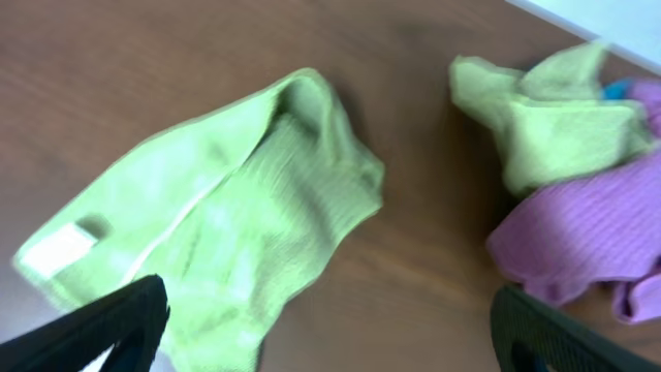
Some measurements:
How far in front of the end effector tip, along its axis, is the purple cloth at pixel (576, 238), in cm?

15.5 cm

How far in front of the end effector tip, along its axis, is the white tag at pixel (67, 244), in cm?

13.1 cm

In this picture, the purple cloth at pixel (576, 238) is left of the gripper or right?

right

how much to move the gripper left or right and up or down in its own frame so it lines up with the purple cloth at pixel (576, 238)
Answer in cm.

right by 20.0 cm, down by 7.9 cm

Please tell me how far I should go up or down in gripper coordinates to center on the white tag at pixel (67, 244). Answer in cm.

down by 7.1 cm

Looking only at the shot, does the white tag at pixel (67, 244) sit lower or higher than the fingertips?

higher

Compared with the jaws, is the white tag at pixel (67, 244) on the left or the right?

left

